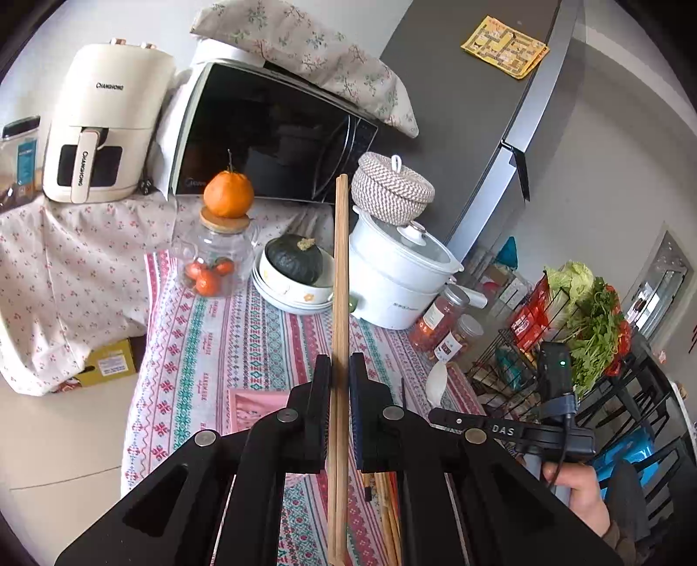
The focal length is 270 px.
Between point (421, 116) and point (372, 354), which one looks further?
point (421, 116)

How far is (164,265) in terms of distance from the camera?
1.496ft

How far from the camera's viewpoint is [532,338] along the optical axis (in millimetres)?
514

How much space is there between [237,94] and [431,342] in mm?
597

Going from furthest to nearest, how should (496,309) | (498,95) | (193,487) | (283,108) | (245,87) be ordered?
1. (496,309)
2. (498,95)
3. (283,108)
4. (245,87)
5. (193,487)

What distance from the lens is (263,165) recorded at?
0.48m

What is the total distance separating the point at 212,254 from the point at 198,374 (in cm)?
19.1

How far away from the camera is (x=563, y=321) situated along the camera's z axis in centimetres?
44.1

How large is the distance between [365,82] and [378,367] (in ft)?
1.94

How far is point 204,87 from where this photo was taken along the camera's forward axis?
282 millimetres

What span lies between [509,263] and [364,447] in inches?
115.40

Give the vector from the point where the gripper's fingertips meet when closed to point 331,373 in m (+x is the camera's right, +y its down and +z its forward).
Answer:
(-0.004, -0.001, -0.019)

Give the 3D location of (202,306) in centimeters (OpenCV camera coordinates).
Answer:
(-22.1, 2.0, 38.8)

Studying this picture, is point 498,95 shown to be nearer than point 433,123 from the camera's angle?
Yes

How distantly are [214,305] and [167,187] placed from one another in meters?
0.23

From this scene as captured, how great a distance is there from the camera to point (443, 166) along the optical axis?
2.231 ft

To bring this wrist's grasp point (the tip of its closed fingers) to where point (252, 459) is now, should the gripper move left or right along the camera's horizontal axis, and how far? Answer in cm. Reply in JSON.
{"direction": "left", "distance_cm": 2.3}

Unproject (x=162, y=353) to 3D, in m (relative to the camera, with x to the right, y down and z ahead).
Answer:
(-0.235, 0.078, 0.291)

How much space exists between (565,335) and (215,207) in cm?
71.4

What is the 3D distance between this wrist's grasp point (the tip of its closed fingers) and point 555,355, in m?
0.21

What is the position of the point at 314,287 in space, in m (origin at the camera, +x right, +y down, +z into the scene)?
(-0.042, -0.012, 0.432)

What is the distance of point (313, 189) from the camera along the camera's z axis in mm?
620

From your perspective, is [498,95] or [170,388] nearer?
[170,388]

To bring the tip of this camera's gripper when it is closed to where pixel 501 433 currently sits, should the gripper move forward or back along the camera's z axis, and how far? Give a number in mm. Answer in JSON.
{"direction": "forward", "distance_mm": 46}

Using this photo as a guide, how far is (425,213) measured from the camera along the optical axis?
2.458 ft

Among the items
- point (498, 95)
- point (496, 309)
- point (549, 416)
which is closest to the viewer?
point (549, 416)

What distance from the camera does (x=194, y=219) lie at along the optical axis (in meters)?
0.47
